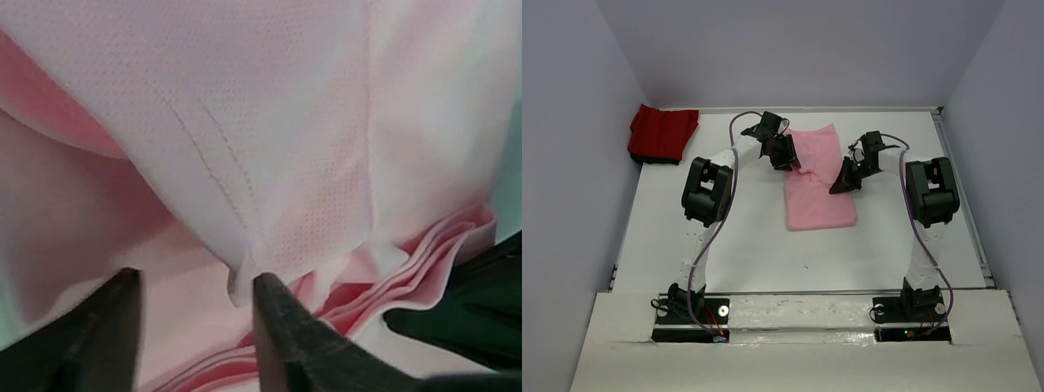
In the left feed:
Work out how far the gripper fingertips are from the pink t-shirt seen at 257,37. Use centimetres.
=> 6.3 cm
